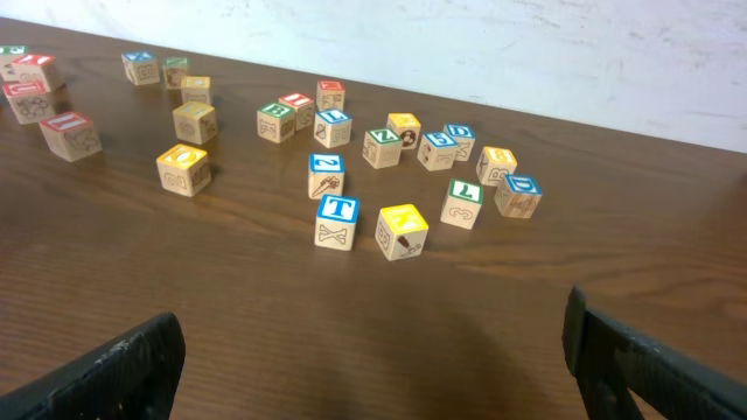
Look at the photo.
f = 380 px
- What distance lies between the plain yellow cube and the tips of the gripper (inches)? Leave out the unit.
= 7.5
